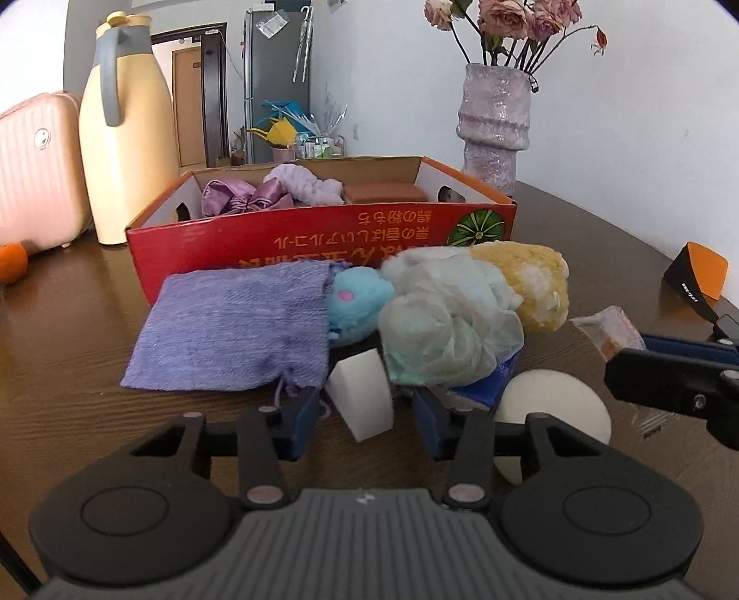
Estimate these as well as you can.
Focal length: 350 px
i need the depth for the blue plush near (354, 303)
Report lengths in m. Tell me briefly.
Estimated at 0.194m.

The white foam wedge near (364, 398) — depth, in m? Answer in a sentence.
The white foam wedge near (364, 398) sits about 0.153m away.

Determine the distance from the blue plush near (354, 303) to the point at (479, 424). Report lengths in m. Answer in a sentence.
It's about 0.115m.

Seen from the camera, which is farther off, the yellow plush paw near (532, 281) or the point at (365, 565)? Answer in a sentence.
The yellow plush paw near (532, 281) is the more distant one.

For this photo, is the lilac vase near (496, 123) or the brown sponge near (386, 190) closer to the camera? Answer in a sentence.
The closer one is the brown sponge.

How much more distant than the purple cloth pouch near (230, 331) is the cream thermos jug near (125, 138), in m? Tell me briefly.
Roughly 0.116m farther from the camera.

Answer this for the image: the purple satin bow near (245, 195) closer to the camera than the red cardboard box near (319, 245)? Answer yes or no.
No.

